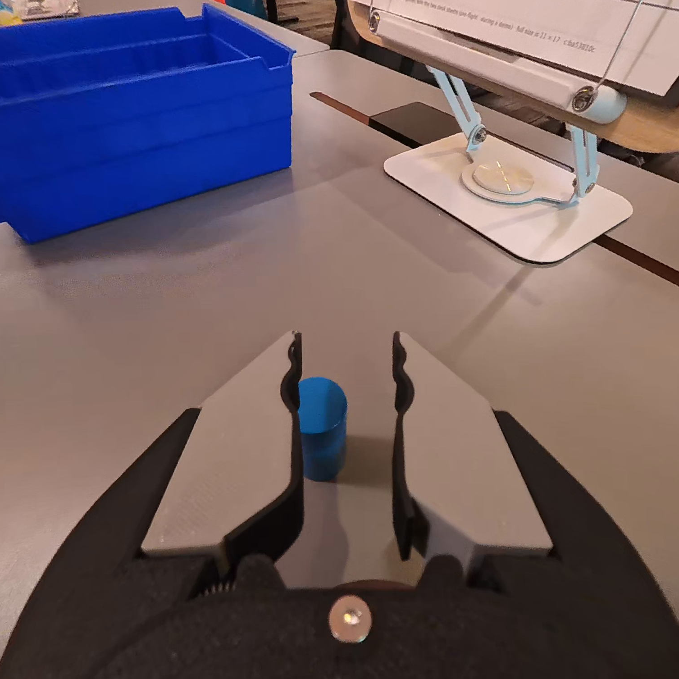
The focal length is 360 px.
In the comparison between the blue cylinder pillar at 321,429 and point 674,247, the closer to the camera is the blue cylinder pillar at 321,429.
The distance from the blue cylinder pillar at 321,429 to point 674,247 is 38.5 cm.
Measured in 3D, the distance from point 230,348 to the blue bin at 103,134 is 20.8 cm.
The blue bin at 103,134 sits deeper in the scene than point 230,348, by 5.1 cm.
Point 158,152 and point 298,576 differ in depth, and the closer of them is point 298,576.
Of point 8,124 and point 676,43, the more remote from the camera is point 8,124.
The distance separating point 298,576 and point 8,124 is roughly 35.4 cm.
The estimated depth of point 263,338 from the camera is 26.6 cm.
